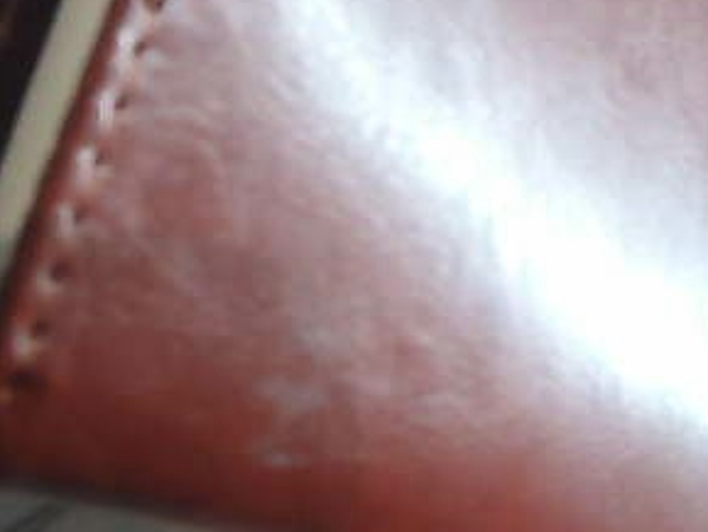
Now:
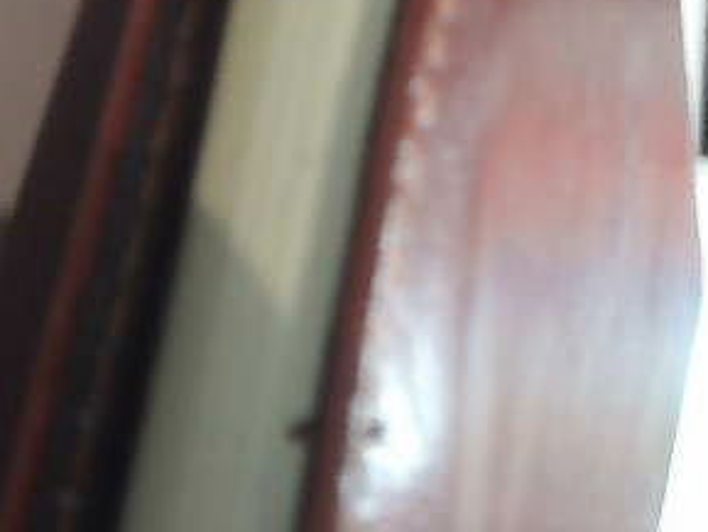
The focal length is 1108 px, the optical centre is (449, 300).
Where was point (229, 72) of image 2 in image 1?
out of view
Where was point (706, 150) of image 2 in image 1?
out of view
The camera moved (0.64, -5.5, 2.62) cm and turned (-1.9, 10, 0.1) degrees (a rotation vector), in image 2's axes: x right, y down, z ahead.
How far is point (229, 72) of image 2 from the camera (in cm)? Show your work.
In image 1: out of view, so can't triangulate
Depth ~ 7.3 cm
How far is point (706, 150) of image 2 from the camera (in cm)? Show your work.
In image 1: out of view, so can't triangulate
Depth ~ 35.4 cm
